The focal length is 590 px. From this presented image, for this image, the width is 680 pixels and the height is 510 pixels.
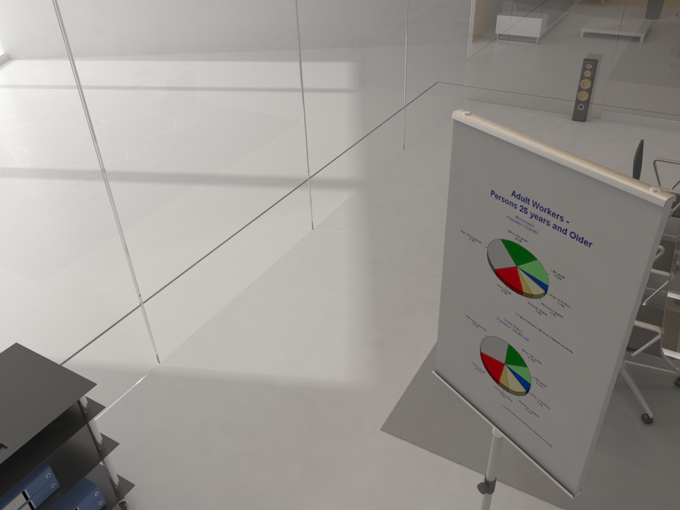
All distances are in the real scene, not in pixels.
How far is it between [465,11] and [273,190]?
4039 mm

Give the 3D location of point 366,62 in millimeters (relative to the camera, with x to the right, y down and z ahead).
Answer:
(240, -1721, 5255)

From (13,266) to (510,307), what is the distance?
2284 mm

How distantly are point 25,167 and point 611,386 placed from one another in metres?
2.56

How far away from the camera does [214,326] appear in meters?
4.17

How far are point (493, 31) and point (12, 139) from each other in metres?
6.08

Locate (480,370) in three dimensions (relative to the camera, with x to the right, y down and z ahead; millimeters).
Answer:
(487, 402, 2044)

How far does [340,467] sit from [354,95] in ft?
10.7

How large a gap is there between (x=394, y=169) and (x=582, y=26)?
2799mm

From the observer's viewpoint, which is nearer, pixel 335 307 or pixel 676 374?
pixel 676 374

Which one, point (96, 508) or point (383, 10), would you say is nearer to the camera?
point (96, 508)

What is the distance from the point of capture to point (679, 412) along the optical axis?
133 inches

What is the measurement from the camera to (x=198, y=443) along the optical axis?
10.9ft

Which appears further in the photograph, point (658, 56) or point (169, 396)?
point (658, 56)

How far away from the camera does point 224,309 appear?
432 cm

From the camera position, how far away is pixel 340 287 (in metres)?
4.49

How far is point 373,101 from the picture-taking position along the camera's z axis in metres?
5.56

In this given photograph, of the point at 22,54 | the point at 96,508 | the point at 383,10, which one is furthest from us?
the point at 383,10

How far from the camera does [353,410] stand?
3.49 meters

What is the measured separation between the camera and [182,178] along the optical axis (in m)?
3.61

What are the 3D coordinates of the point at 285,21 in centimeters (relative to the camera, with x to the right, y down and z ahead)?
(-38, -162, 408)

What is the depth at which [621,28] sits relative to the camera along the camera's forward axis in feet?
21.2

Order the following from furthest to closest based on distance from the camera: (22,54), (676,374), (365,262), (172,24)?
1. (365,262)
2. (676,374)
3. (172,24)
4. (22,54)
